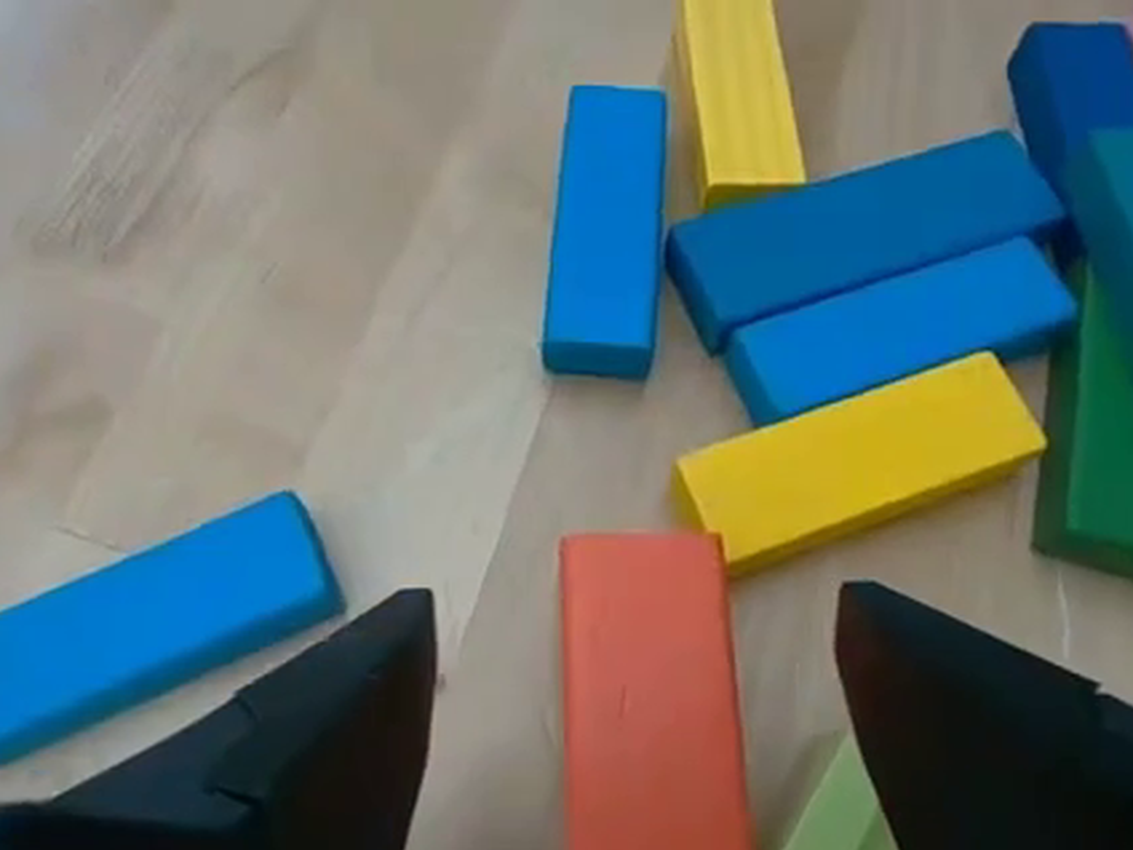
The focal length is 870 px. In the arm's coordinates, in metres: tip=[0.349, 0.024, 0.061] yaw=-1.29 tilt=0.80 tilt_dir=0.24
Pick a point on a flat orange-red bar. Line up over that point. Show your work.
Flat orange-red bar: at (648, 706)
Where the gripper would land: (604, 700)
Offset right in the image ≈ 0.007 m
Offset up in the image ≈ -0.001 m
Image right, in the arm's axes = (cos(yaw), sin(yaw)) = (cos(-1.29), sin(-1.29)) = (0.277, -0.961)
Image up, in the arm's axes = (-sin(yaw), cos(yaw)) = (0.961, 0.277)
Move = offset right · image right + offset up · image up = 0.007 · (0.277, -0.961) + (-0.001) · (0.961, 0.277) = (0.001, -0.007) m
Target = tip + move = (0.349, 0.024) + (0.001, -0.007) = (0.350, 0.017) m
Length of the move = √(0.001² + (-0.007)²) = 0.007 m
Lined up to begin with (within 0.02 m)? 0.007 < 0.02, so yes
